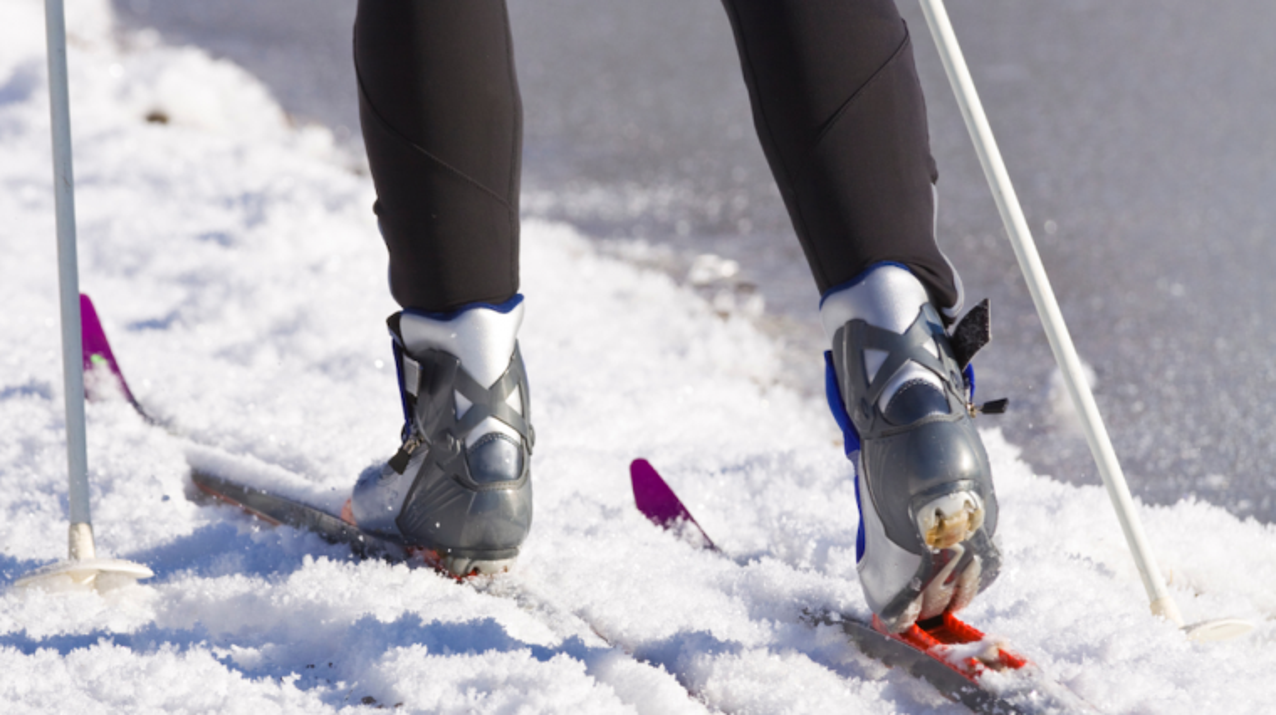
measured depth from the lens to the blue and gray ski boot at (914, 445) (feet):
3.9
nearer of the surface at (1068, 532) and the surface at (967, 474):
surface at (967, 474)
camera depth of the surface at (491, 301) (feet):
4.5
